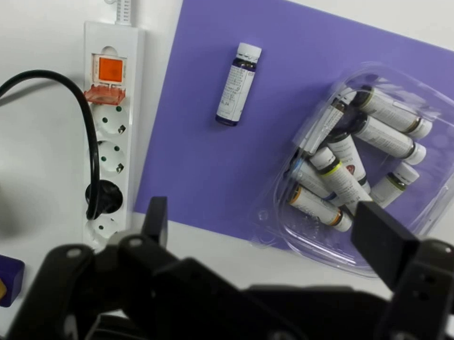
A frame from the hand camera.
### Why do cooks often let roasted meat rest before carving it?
Resting helps the meat hold on to more of its juices when it is cut.

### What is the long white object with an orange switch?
It is a power strip with several sockets.

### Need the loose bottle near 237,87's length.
approximately 7.7 centimeters

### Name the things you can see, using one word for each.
Bottles, container, sheet, strip, cable, plug, gripper, table

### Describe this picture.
A robot gripper is above a white table with a purple sheet, a small bottle lying on it, a clear plastic container full of similar bottles, and a power strip to the left.

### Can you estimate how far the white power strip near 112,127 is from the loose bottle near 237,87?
approximately 13.0 centimeters

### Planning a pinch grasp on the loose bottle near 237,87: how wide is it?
approximately 2.4 centimeters

